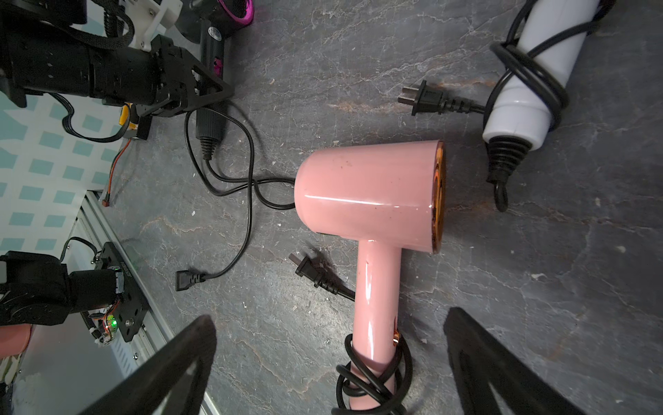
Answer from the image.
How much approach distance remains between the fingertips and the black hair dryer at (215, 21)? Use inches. Estimated 13.8 inches.
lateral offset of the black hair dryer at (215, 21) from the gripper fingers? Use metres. 0.167 metres left, more or less.
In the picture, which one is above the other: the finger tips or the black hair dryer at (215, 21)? The black hair dryer at (215, 21) appears above the finger tips in the picture.
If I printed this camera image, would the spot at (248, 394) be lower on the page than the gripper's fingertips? Yes.
